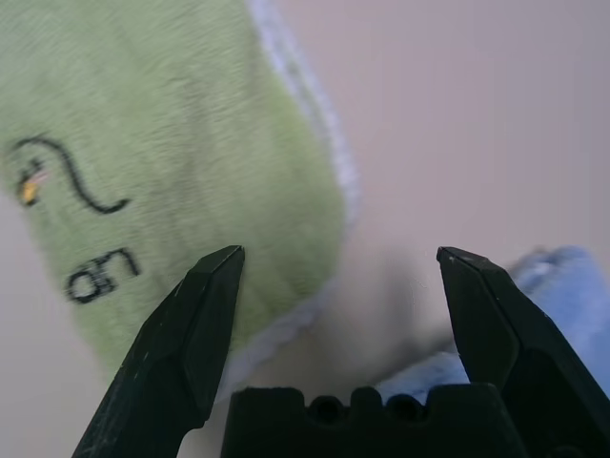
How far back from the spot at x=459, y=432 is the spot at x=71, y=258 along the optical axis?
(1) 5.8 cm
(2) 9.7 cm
1
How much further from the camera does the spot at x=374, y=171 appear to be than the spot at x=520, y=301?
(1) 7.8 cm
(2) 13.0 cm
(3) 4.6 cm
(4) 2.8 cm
1
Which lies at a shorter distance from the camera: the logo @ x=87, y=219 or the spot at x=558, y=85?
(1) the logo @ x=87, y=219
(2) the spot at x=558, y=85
1
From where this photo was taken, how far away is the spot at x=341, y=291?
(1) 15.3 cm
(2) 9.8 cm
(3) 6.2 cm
1
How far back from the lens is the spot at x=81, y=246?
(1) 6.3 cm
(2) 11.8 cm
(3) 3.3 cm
2
